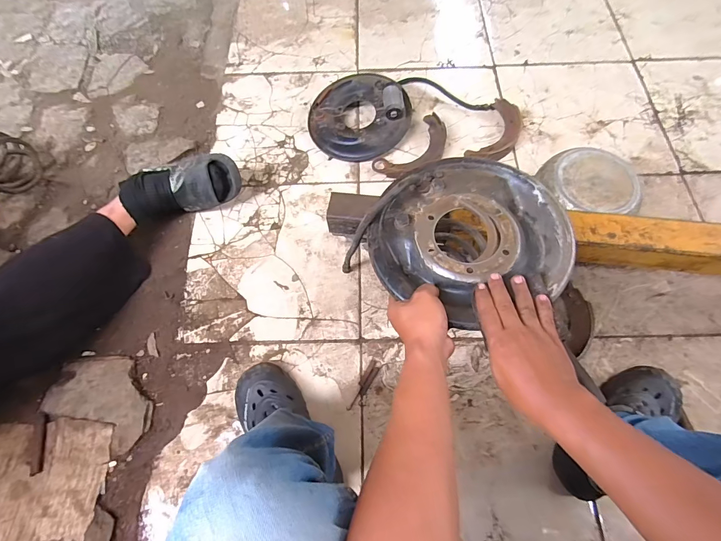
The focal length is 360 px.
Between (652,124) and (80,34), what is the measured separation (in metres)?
1.715

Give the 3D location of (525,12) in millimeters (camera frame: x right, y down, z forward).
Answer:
(513, -802, 1124)

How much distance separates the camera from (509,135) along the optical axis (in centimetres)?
91.9

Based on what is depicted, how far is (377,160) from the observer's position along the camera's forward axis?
2.988 ft

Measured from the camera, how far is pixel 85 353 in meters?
0.757

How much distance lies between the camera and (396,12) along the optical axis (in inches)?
45.24

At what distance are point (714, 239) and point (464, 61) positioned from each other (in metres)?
0.773

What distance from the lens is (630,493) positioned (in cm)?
28.1

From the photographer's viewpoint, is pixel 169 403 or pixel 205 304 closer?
pixel 169 403

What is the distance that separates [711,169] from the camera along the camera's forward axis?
35.06 inches

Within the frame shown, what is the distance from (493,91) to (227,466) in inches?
42.94

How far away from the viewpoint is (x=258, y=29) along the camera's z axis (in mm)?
1139

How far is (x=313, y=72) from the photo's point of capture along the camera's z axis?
106.4cm

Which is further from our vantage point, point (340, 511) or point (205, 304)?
point (205, 304)

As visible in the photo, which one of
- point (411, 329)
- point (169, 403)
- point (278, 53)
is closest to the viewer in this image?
point (411, 329)

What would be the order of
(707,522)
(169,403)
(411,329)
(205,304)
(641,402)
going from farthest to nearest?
(205,304), (169,403), (641,402), (411,329), (707,522)

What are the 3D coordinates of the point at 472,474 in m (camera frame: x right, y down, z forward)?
(0.201, 0.368, 0.651)

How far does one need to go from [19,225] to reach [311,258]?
72.8cm

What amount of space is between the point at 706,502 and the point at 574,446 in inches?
3.33

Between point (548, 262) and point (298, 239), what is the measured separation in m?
0.544

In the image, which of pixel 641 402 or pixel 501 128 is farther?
pixel 501 128

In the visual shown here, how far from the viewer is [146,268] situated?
0.830 metres

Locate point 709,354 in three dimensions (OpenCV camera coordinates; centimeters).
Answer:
(70.2, 16.9, 72.6)
